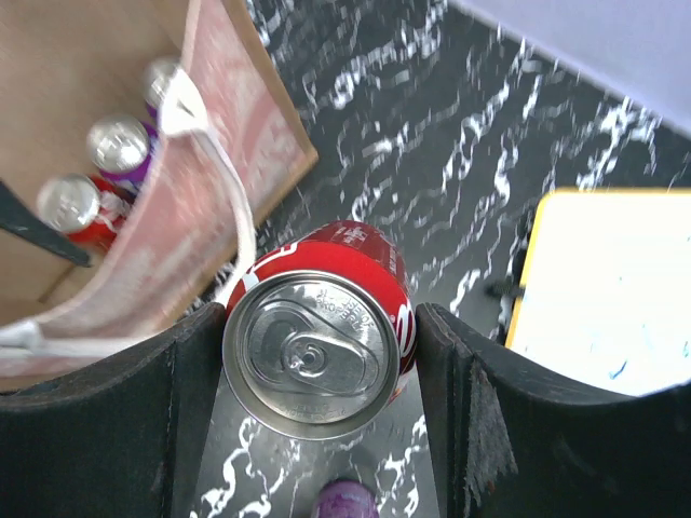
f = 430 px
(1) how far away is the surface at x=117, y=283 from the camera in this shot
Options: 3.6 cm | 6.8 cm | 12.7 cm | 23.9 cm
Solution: 23.9 cm
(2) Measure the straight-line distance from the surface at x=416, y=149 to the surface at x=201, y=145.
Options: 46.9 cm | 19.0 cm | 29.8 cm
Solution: 29.8 cm
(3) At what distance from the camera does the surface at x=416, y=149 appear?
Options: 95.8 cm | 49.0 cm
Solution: 49.0 cm
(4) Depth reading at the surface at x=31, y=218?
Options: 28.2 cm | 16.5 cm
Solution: 16.5 cm
